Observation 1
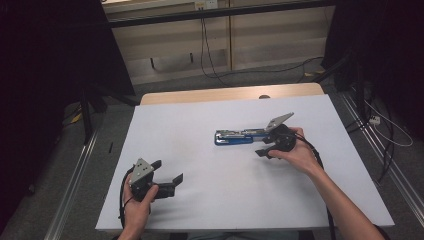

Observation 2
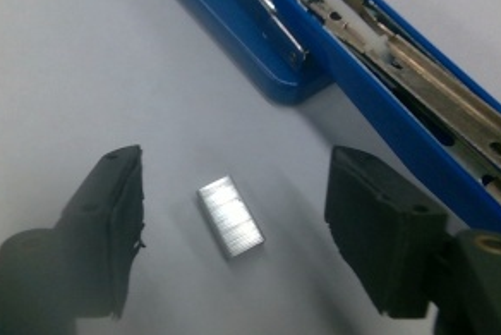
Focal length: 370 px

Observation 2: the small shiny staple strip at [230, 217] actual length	0.024 m
